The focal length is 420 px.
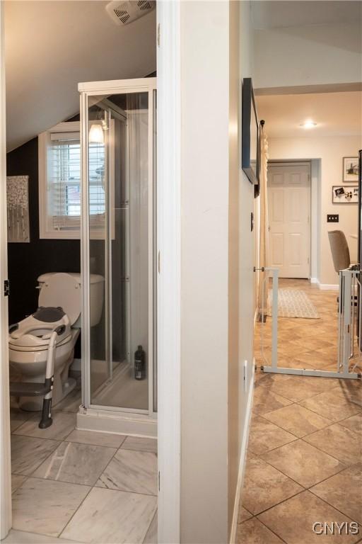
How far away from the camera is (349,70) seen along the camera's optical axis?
3.05 meters

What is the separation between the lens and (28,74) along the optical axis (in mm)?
2637

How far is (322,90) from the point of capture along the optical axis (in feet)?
10.5

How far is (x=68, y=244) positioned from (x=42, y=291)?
1.58ft

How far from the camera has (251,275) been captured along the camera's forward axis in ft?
8.60

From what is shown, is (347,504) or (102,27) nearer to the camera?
(347,504)

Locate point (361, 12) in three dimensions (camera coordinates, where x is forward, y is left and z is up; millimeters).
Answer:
(2867, -1229, 1763)

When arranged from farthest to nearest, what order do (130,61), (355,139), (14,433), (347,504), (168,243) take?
(355,139)
(130,61)
(14,433)
(347,504)
(168,243)

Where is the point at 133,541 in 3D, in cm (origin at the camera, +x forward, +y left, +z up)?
(161, 18, -103)

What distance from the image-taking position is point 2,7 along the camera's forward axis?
161cm

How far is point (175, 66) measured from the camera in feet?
4.34

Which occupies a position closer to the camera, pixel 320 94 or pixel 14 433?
pixel 14 433

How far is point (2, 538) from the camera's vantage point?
63.7 inches

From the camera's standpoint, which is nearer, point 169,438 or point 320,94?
point 169,438

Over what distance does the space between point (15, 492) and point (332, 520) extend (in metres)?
1.38

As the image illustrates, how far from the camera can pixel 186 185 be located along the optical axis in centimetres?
135

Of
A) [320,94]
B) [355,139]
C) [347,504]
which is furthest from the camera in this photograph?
[355,139]

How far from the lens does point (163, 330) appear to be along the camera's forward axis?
140 cm

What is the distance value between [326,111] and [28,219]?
425cm

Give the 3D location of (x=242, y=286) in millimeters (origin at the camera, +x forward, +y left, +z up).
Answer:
(1956, -284, -67)

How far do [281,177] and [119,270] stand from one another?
6185mm

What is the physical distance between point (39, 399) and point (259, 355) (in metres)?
1.94

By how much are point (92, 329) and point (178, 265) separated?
4.50ft
